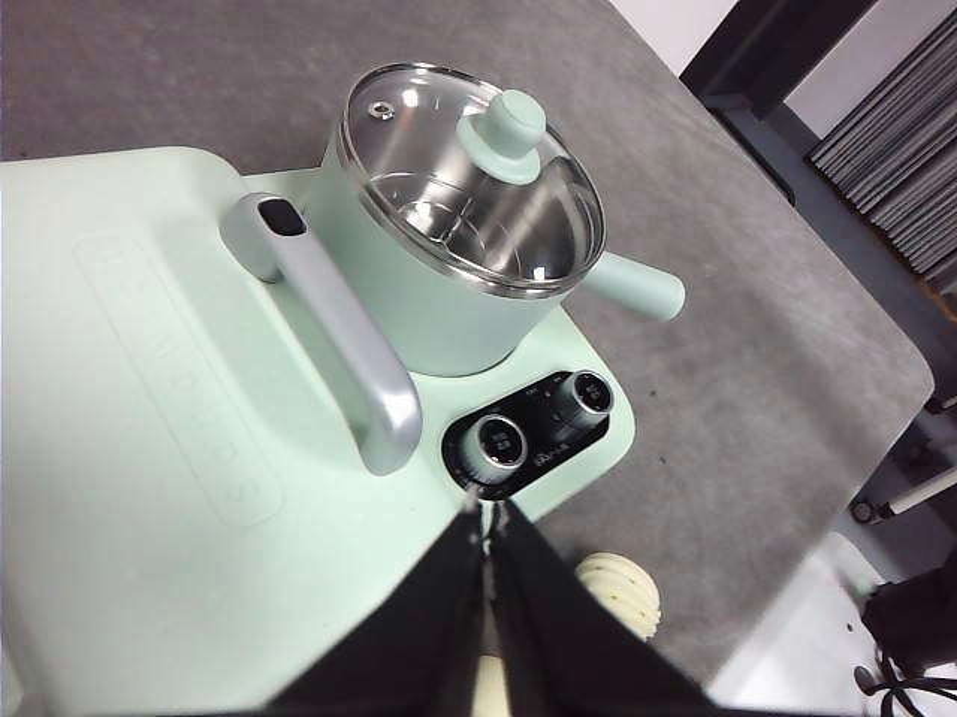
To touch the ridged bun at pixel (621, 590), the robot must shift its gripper 3.0 inches to the right, 7.9 inches down and 9.0 inches forward.
